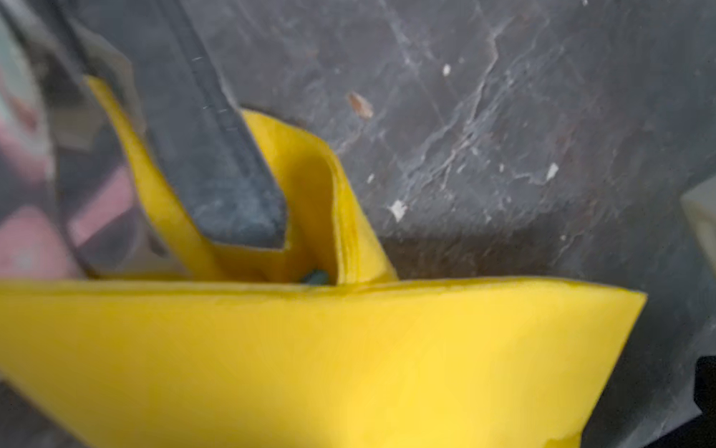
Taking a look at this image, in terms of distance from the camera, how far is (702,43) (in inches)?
6.65

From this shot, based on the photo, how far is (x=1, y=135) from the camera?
7.4cm

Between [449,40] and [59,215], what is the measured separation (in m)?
0.090

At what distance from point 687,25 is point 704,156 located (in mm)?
46

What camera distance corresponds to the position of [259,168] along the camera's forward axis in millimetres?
98

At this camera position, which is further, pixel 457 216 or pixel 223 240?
pixel 457 216

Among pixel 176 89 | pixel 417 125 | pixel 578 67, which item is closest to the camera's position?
pixel 176 89

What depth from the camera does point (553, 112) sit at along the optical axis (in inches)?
5.50

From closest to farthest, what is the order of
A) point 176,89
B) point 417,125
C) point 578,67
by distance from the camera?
point 176,89 < point 417,125 < point 578,67

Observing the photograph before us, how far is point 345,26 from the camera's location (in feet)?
0.337

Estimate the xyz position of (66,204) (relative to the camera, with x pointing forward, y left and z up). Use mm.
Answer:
(80, 51, 3)

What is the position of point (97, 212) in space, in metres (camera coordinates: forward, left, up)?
(0.083, 0.047, 0.002)

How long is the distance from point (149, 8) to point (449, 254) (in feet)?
0.284

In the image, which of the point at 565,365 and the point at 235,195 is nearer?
the point at 235,195

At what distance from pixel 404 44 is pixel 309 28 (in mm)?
23

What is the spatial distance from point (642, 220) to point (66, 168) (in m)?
0.172

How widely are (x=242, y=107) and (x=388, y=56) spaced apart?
0.115 ft

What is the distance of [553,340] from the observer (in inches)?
5.01

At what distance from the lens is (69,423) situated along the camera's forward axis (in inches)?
3.02

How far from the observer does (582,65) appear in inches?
5.58

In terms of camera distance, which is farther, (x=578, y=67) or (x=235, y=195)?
(x=578, y=67)

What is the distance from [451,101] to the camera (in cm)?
12.1

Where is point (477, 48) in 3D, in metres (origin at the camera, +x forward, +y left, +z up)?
(0.122, -0.028, 0.038)
